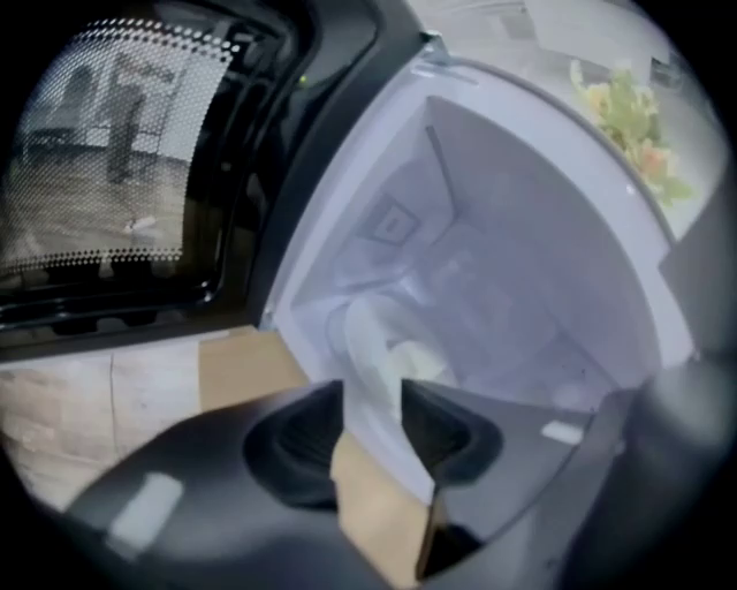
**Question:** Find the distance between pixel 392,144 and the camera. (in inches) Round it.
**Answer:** Around 3 in.

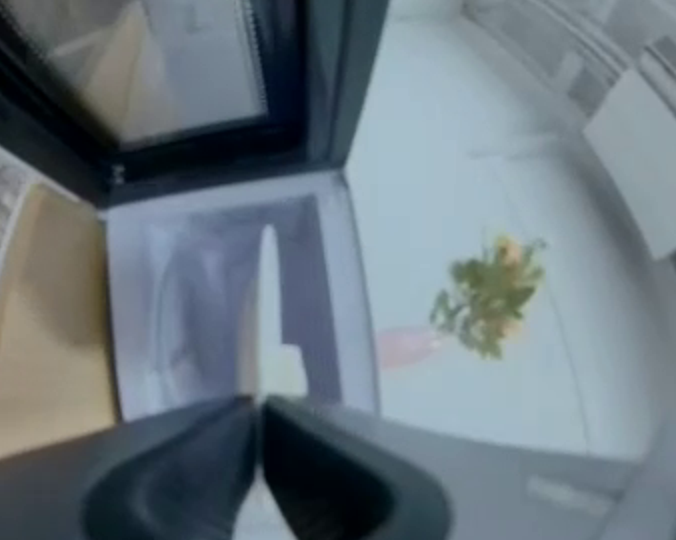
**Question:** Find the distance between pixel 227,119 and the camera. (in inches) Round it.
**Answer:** Around 7 in.

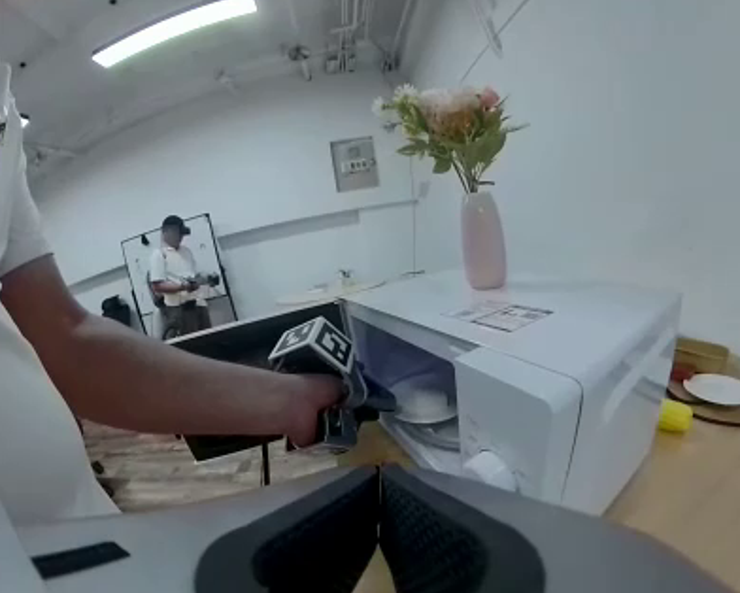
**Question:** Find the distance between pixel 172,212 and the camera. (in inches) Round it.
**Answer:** Around 111 in.

